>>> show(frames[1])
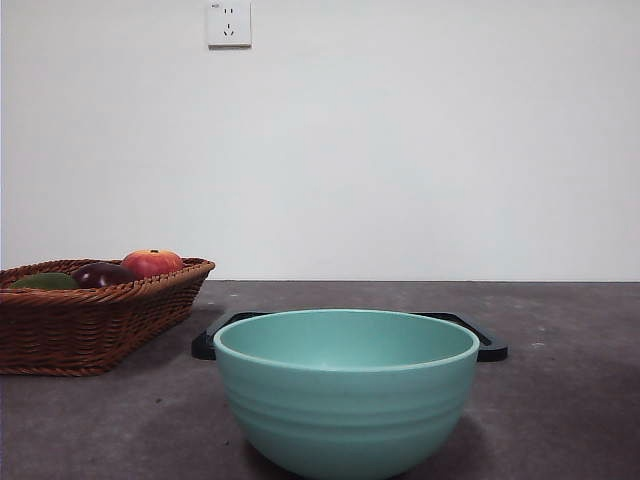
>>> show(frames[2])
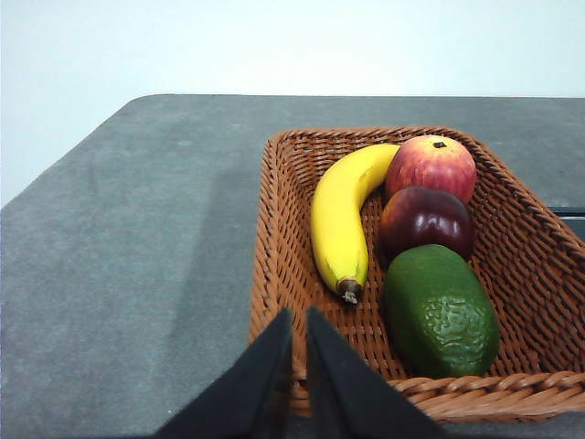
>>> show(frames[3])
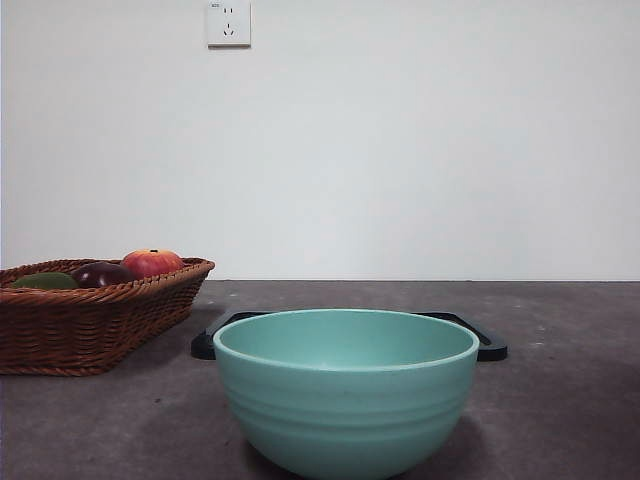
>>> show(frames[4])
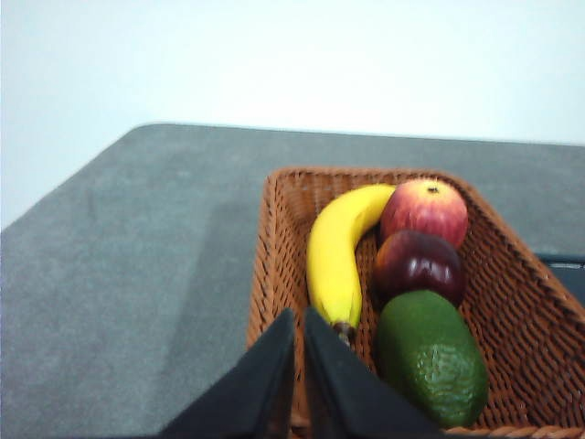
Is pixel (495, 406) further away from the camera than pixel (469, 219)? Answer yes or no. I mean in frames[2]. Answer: No
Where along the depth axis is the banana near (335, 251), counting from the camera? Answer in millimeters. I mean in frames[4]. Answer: Approx. 308 millimeters
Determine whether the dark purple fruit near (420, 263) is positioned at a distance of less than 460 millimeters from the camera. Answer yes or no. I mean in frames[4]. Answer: Yes
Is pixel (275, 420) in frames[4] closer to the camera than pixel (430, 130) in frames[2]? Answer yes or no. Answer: Yes
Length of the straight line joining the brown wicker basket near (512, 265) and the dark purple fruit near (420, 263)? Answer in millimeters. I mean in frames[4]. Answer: Approx. 73 millimeters
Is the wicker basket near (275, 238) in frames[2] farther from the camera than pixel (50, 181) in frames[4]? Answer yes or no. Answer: No
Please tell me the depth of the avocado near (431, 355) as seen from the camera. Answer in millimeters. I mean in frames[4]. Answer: Approx. 216 millimeters
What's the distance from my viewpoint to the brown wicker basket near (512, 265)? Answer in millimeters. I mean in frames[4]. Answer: Approx. 299 millimeters
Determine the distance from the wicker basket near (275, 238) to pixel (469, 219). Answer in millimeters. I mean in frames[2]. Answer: Approx. 132 millimeters
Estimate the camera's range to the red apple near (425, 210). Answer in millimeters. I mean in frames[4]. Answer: Approx. 328 millimeters
